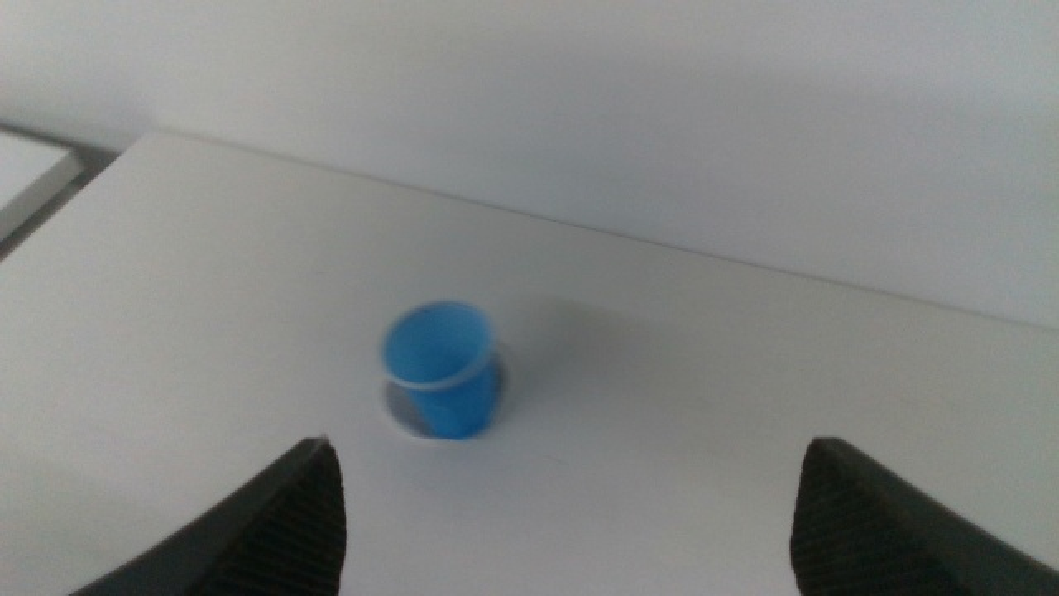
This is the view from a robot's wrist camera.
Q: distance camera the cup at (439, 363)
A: 49.7 centimeters
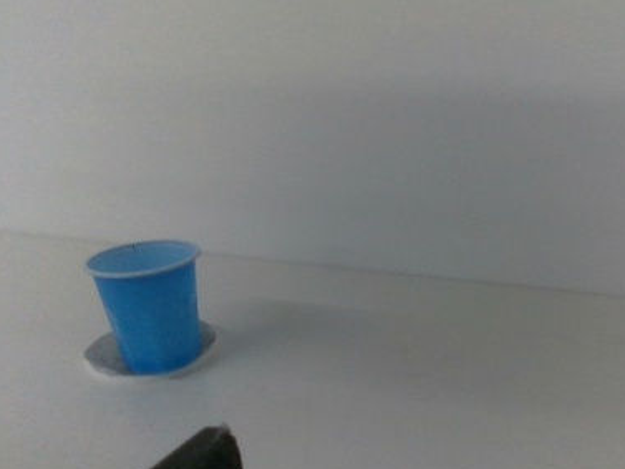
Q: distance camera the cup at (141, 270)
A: 51.6 centimeters
